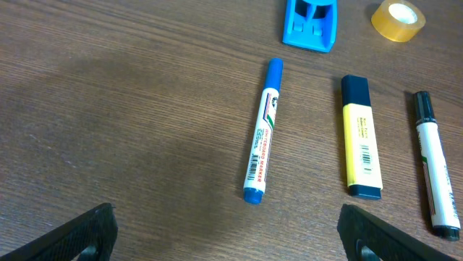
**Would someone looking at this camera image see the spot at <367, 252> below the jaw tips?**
Yes

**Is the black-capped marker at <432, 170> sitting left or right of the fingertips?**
Right

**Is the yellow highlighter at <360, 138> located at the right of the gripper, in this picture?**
Yes

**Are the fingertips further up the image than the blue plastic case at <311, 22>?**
No

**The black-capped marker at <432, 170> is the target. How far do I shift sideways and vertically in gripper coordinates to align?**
6.7 inches to the right, 1.6 inches down

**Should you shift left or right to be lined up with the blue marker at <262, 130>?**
Right

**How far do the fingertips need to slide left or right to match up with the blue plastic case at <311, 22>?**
3.7 inches to the right

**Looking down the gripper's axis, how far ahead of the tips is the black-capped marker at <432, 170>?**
Roughly 3.7 inches

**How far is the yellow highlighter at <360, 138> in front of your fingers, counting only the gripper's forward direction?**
Roughly 4.2 inches

